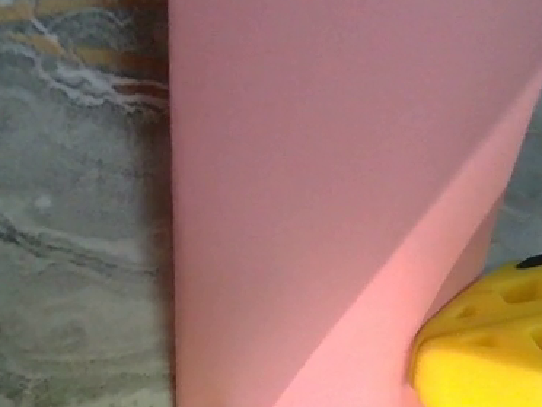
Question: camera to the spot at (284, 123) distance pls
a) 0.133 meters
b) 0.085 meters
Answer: b)

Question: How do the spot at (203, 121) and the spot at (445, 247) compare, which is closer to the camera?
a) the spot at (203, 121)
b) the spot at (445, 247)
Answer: a)

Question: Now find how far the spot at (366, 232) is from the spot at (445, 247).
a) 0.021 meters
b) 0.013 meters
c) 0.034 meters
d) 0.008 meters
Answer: c)

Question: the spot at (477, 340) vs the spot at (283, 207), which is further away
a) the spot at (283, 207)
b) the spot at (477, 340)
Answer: b)

